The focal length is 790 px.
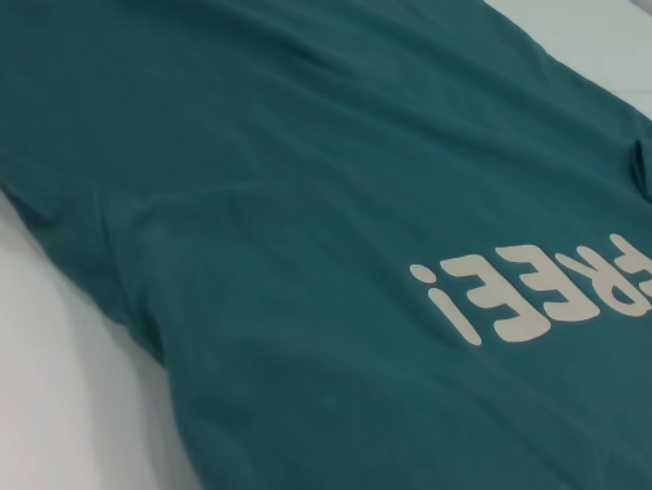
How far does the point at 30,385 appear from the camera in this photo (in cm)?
24.9

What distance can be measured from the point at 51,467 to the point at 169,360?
0.049 meters

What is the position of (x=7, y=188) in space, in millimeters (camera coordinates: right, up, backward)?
(-123, 22, -310)

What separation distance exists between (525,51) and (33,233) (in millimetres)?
462

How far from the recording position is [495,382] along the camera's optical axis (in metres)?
0.317

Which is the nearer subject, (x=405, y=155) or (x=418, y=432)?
(x=418, y=432)

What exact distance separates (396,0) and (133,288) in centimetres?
43.5

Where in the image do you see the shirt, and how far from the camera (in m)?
[318, 192], 0.383 m

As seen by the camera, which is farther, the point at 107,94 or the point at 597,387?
the point at 107,94

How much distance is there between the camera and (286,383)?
0.907 feet

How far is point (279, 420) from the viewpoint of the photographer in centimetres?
26.1

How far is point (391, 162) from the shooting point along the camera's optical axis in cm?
42.9

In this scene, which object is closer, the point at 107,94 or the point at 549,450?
the point at 549,450

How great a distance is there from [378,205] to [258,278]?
9.7cm

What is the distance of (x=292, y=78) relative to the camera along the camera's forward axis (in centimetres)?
46.7

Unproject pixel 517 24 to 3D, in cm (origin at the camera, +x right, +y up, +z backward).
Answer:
(17.1, 19.8, -71.4)

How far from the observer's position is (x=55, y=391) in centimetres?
25.1

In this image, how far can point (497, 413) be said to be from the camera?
30.3 centimetres
